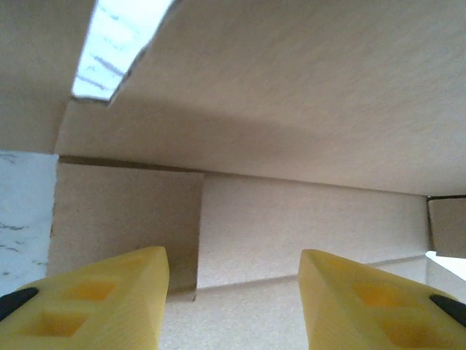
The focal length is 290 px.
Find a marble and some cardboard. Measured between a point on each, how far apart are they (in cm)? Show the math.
Marble: pixel (26, 173), depth ~ 8.8 cm
Cardboard: pixel (112, 211), depth ~ 8.9 cm
Offset across the image ~ 2.9 cm
Depth offset = 8.9 - 8.8 = 0.1 cm
Straight-line distance = sqrt(offset across the image**2 + depth offset**2) = sqrt(2.9**2 + 0.1**2) = 2.9 cm
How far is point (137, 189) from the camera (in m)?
0.093
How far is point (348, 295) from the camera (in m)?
0.064
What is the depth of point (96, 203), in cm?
8.6
